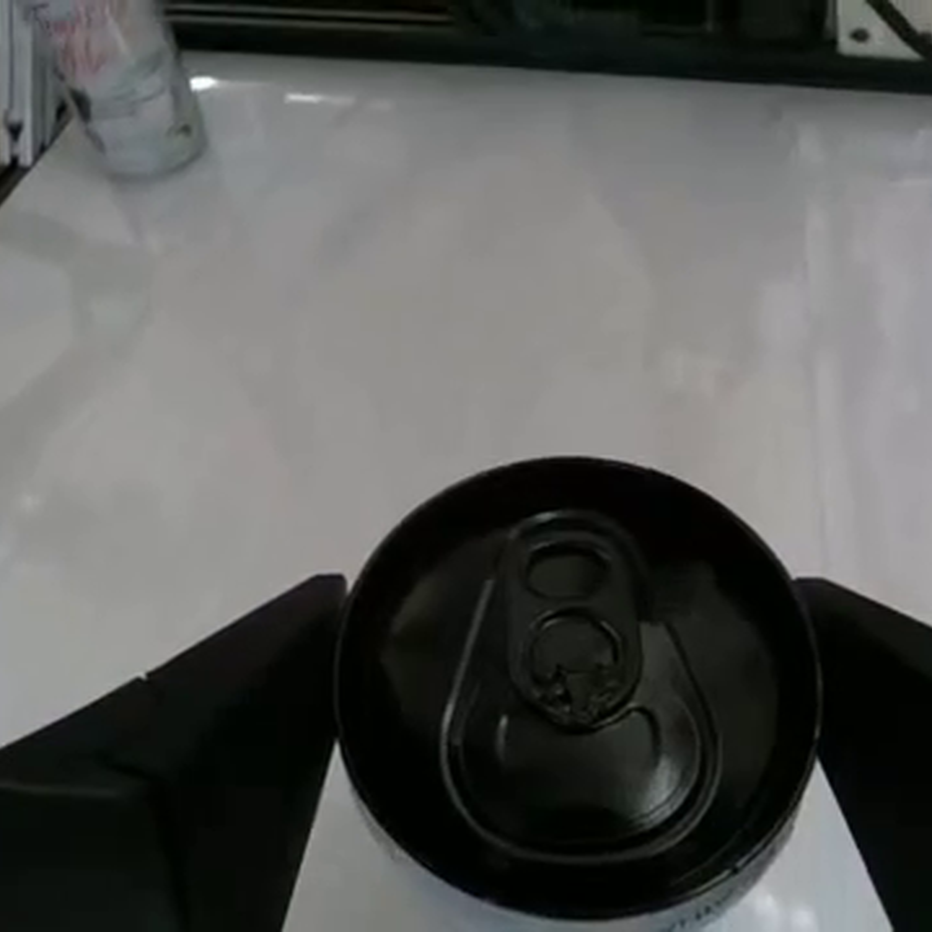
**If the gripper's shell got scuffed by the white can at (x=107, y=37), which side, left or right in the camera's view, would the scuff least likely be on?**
Right

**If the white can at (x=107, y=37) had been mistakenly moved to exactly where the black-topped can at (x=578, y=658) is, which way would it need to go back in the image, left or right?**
Left

